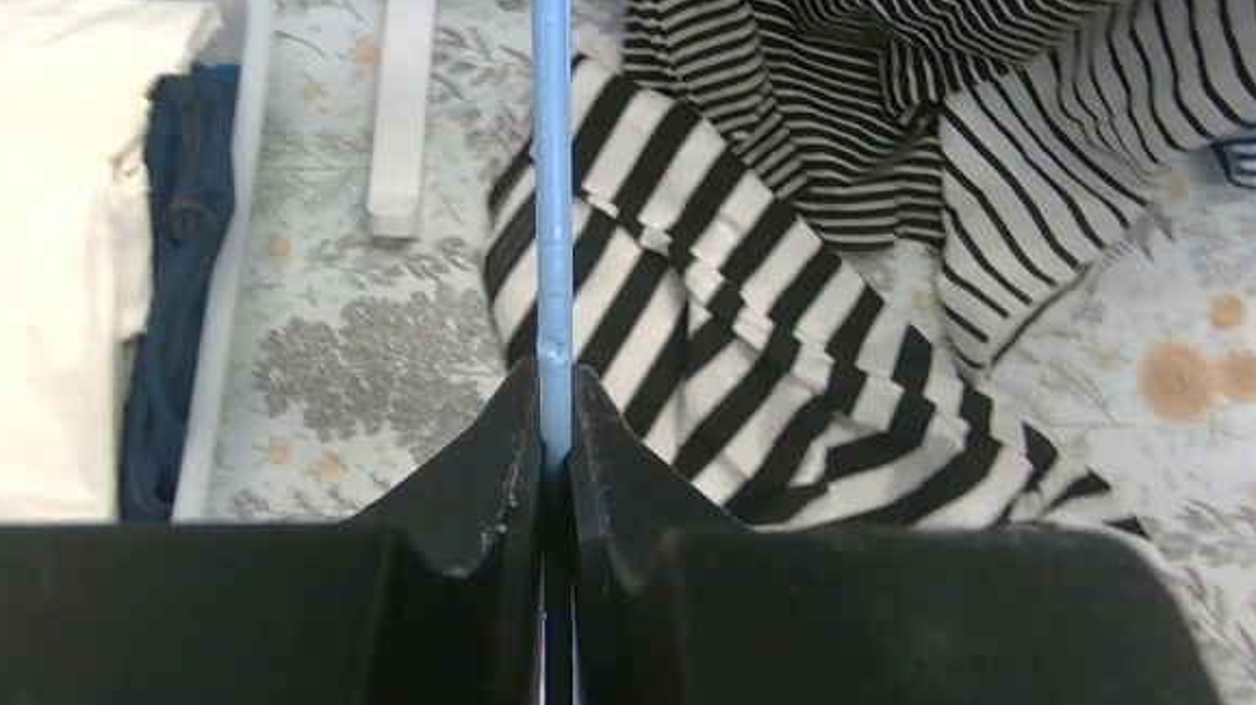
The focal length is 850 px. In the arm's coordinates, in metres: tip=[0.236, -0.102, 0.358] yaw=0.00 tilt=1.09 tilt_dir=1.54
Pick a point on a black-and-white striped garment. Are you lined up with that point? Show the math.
Black-and-white striped garment: at (742, 348)
Where the gripper would land if it went straight down: (528, 441)
Offset right in the picture ≈ 0.117 m
Offset up in the picture ≈ 0.051 m
Picture right, in the arm's axes = (cos(yaw), sin(yaw)) = (cos(0.00), sin(0.00)) = (1.000, 0.000)
Picture up, in the arm's axes = (-sin(yaw), cos(yaw)) = (0.000, 1.000)
Move = offset right · picture right + offset up · picture up = 0.117 · (1.000, 0.000) + 0.051 · (0.000, 1.000) = (0.117, 0.051) m
Target = tip + move = (0.236, -0.102) + (0.117, 0.051) = (0.353, -0.051) m
Distance to move = √(0.117² + 0.051²) = 0.128 m
Lined up (within 0.02 m)? 0.128 ≥ 0.02, so no
